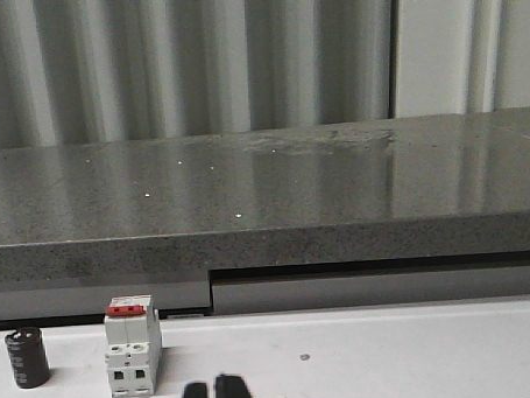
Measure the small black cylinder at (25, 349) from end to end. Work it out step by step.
Real size ≈ 5.3 cm
Endpoints: (21, 328), (34, 386)
Apparent size = sqrt((34 - 21)^2 + (386 - 328)^2) = 59 px
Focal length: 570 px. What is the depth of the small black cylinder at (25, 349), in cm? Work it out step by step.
Distance from the camera = focal length * real size / apparent size = 570 * 5.3 / 59 = 51.2 cm
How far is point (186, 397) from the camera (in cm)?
10.5
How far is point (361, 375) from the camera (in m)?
0.482
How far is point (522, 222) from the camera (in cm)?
54.0
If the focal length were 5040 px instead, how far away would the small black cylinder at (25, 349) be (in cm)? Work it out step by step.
Distance from the camera = focal length * real size / apparent size = 5040 * 5.3 / 59 = 452.7 cm
